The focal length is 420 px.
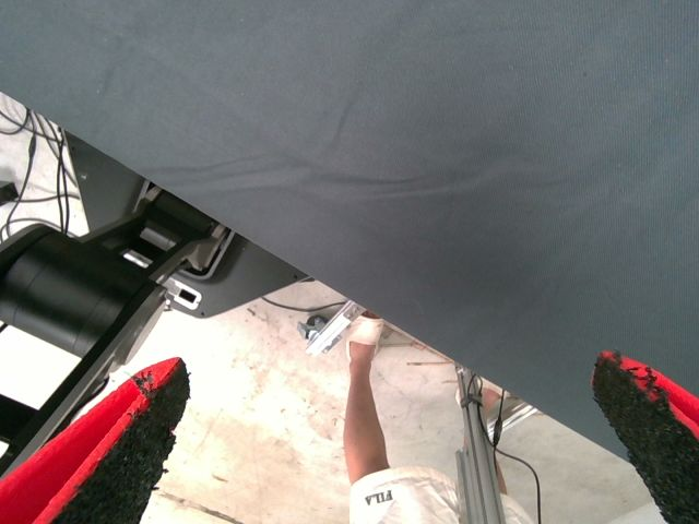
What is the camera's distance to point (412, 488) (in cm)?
92.2

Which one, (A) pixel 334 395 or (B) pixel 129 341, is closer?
(B) pixel 129 341

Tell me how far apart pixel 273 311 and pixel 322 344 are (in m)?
0.21

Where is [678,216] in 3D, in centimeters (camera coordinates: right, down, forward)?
(18.7, -2.3, 24.0)

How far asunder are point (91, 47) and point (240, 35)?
0.08 m

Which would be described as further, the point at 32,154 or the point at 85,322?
the point at 32,154

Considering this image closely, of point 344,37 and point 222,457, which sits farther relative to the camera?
point 222,457

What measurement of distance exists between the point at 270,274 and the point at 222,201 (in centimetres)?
70.7

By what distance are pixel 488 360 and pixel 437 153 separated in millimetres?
158

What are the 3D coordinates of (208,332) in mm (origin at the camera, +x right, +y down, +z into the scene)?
(-508, 261, 1437)

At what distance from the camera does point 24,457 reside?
0.36m

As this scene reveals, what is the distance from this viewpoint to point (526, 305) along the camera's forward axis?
278 millimetres

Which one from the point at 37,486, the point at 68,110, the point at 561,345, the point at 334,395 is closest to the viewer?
the point at 37,486

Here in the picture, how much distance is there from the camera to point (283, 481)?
1.81 meters

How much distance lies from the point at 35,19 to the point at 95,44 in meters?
0.03

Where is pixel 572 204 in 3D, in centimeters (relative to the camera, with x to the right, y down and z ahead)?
(12.6, -3.0, 24.3)

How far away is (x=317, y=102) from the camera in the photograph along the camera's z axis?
0.740 feet

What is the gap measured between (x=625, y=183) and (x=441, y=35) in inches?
5.19

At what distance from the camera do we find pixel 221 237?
0.89 m

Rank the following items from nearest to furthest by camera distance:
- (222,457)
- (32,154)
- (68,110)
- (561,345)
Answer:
(68,110)
(561,345)
(32,154)
(222,457)

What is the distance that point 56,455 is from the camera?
0.215ft

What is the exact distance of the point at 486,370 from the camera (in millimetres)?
308

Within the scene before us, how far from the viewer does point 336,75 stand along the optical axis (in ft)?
0.72
